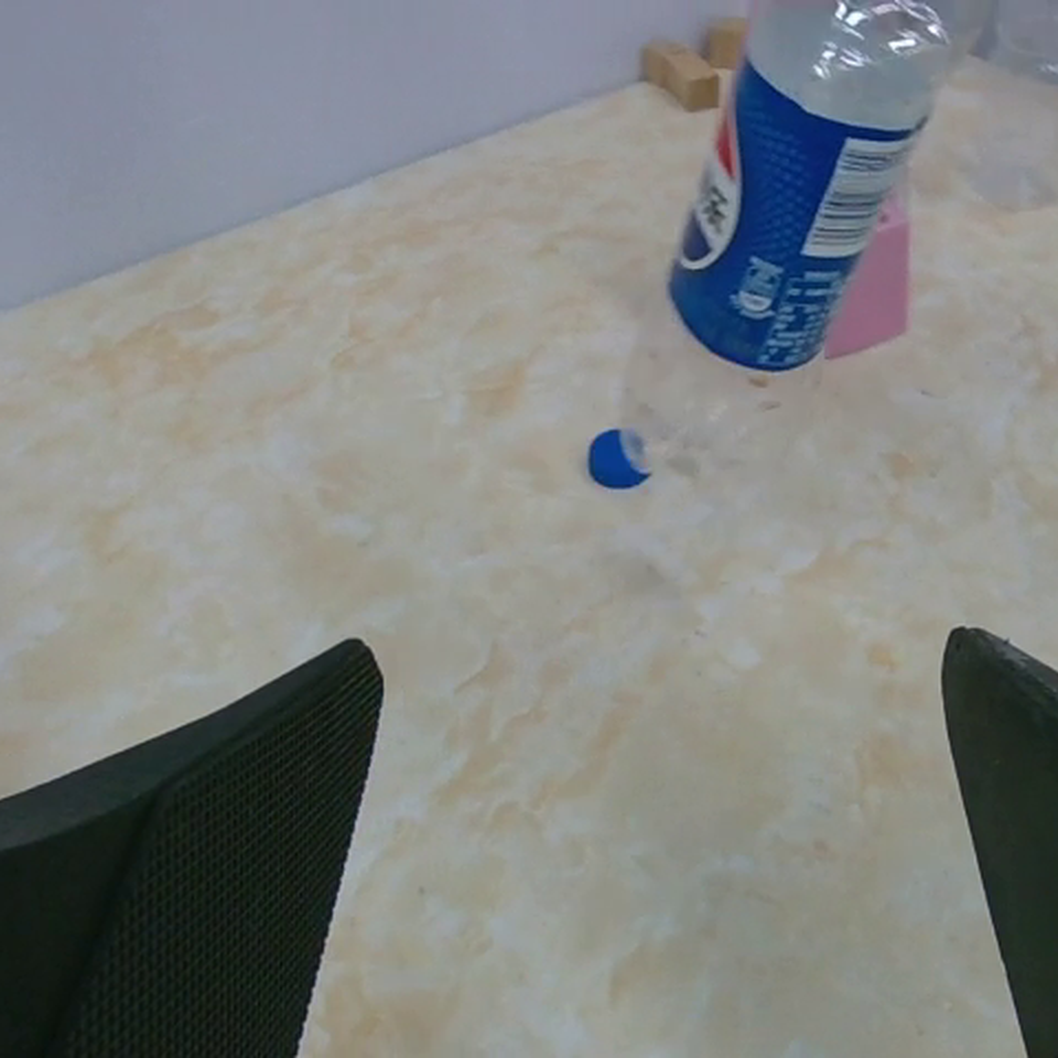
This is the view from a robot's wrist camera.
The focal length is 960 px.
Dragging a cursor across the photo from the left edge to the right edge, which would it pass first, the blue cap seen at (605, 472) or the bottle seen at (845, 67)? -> The blue cap.
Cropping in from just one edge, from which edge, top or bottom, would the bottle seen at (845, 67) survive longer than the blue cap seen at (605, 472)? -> Bottom.
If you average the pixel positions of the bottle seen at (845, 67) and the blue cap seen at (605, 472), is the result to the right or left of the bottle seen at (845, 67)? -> Left.
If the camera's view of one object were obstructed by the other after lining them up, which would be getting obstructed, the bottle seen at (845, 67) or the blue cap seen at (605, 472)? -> The blue cap.
